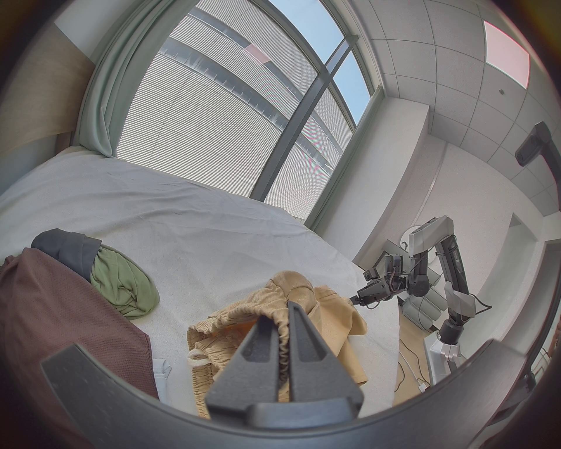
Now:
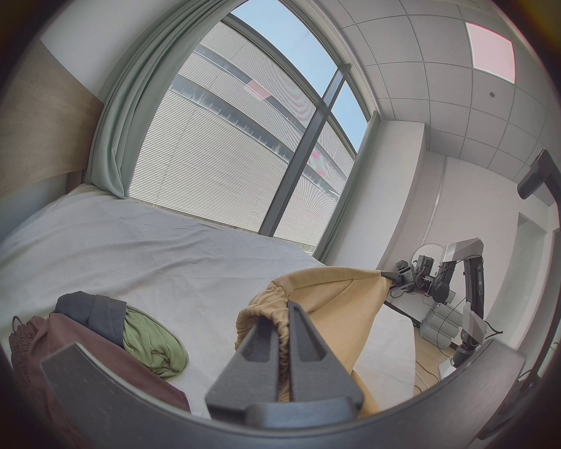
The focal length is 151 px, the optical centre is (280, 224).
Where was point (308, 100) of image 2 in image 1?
[311, 67]
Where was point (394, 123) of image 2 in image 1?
[397, 100]
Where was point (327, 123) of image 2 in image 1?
[328, 92]
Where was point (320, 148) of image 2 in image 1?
[317, 118]
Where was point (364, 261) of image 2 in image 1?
[354, 236]
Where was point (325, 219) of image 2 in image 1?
[317, 191]
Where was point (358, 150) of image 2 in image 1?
[357, 123]
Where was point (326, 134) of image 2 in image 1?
[326, 104]
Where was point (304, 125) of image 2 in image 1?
[302, 93]
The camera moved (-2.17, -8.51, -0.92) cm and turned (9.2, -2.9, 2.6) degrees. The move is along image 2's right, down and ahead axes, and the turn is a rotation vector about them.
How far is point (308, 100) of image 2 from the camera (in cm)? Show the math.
In image 1: (311, 67)
Lens distortion: too large to triangulate
Depth by eye ≈ 141.1 cm
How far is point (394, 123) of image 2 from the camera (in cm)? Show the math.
In image 1: (397, 100)
Lens distortion: too large to triangulate
Depth by eye ≈ 190.6 cm
